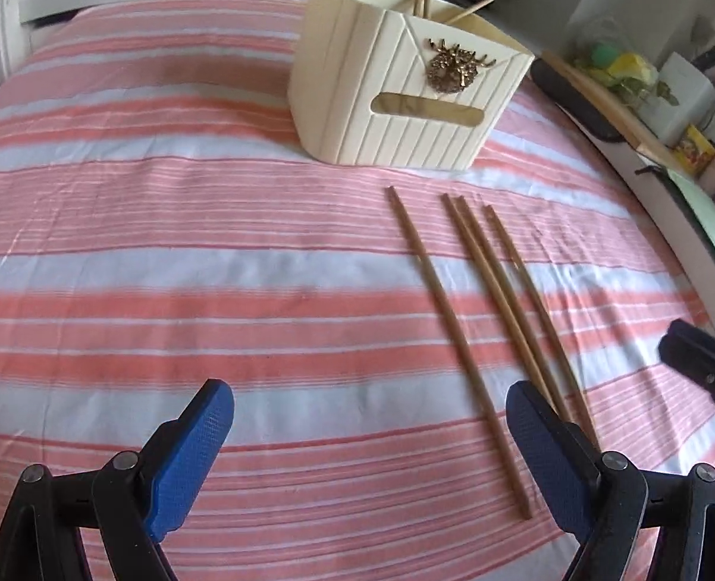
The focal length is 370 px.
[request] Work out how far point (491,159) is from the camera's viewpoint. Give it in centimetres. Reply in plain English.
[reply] The camera is separated from point (491,159) by 33.0 centimetres.
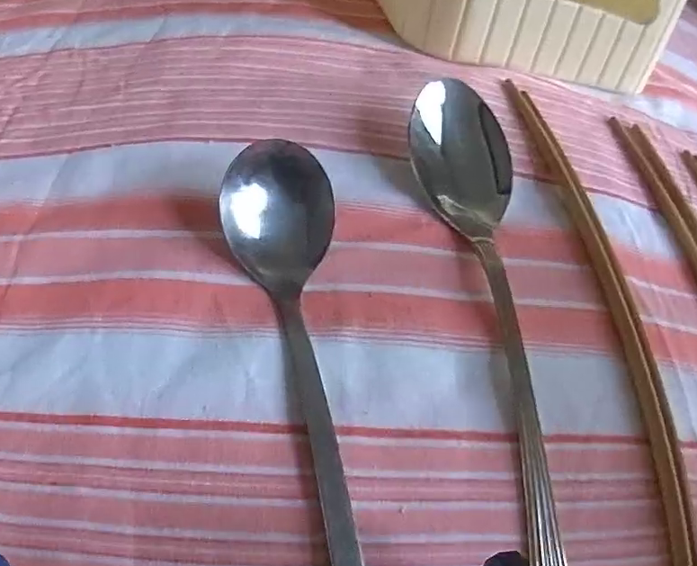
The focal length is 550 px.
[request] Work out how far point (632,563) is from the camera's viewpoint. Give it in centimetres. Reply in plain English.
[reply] The camera is separated from point (632,563) by 12.8 centimetres.
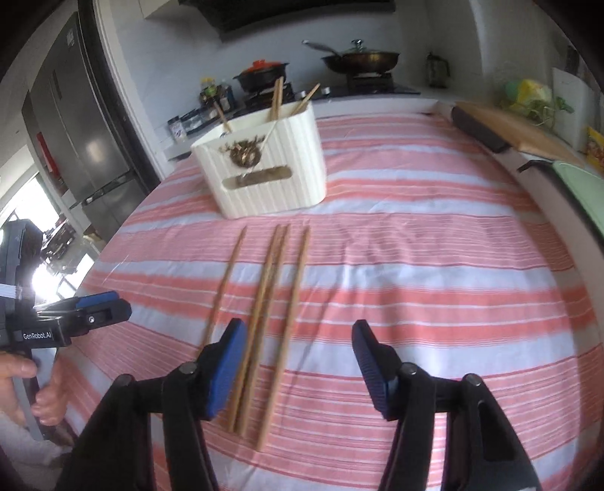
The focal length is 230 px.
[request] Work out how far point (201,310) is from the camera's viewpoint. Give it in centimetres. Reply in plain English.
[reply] The camera is separated from point (201,310) by 22.5 centimetres.
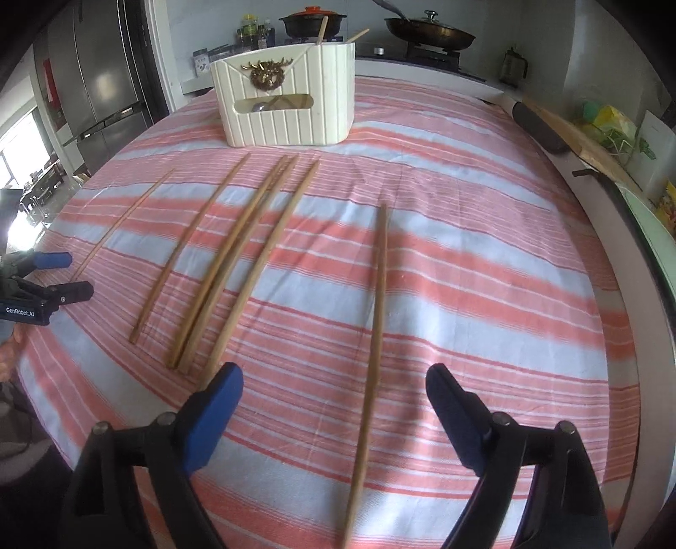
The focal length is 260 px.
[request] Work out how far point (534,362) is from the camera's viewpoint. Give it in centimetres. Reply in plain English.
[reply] The camera is separated from point (534,362) by 12.7 centimetres.
